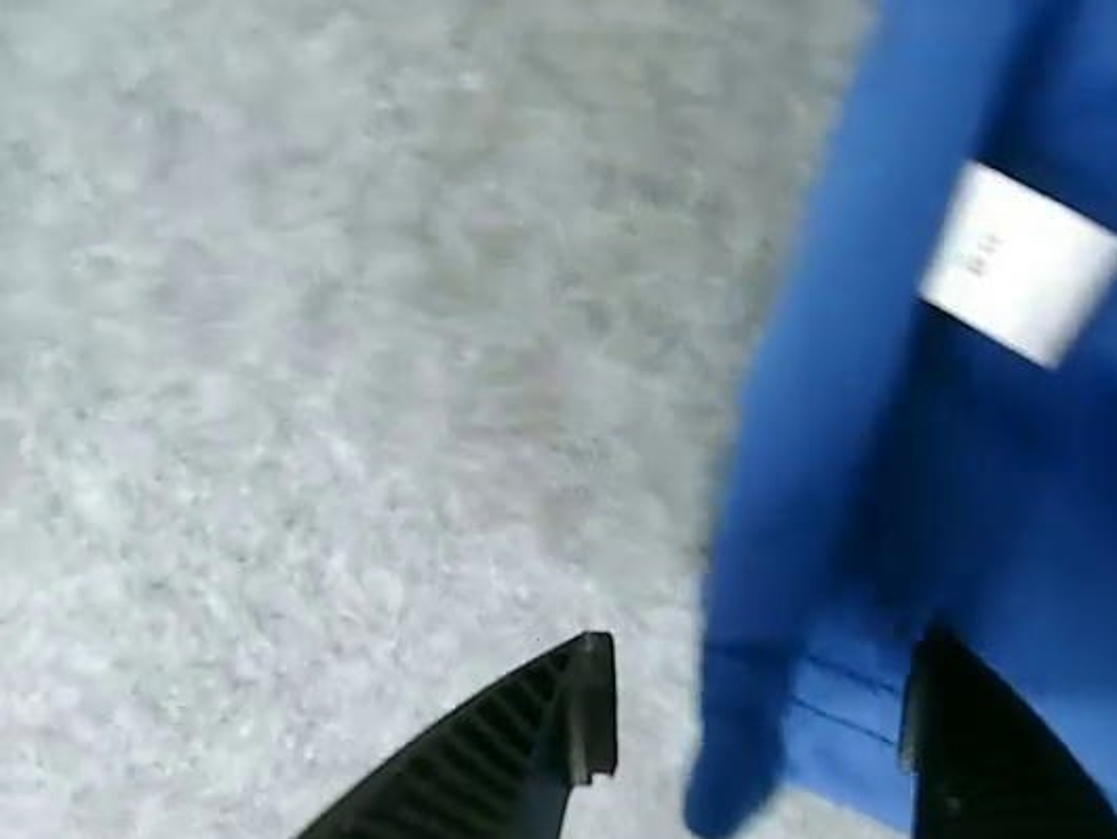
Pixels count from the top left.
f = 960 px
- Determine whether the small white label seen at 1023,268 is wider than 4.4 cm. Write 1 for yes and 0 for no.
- 0
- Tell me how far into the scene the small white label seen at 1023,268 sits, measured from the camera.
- 10.7 cm.
